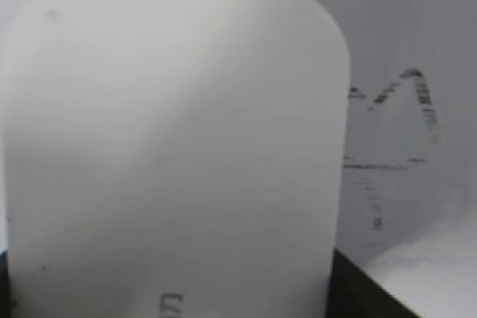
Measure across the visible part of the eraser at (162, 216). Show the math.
Actual span ≈ 5.9 cm
Endpoints: (7, 216), (336, 216)
Apparent span = 336 - 7 = 329 px
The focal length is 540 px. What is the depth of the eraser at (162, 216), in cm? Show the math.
Depth = focal length · actual span / apparent span = 540 · 5.9 / 329 = 9.7 cm
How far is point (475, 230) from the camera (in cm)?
12.9
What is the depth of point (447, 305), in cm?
13.6
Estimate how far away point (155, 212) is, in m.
0.10
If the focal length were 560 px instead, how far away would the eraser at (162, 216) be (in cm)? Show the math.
Depth = focal length · actual span / apparent span = 560 · 5.9 / 329 = 10.0 cm
